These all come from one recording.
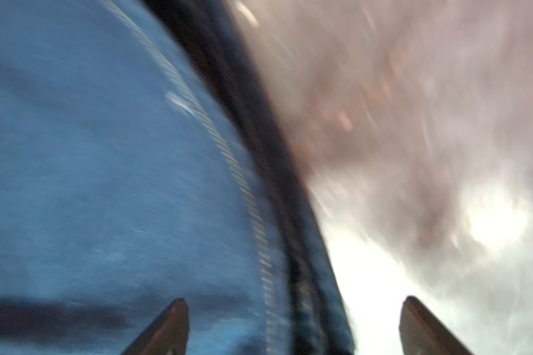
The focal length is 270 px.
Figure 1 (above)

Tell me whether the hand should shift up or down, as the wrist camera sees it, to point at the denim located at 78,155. up
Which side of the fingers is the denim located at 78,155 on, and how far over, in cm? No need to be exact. left by 11 cm
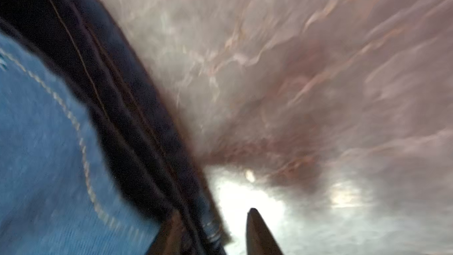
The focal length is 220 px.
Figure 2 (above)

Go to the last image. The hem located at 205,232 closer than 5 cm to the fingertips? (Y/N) Y
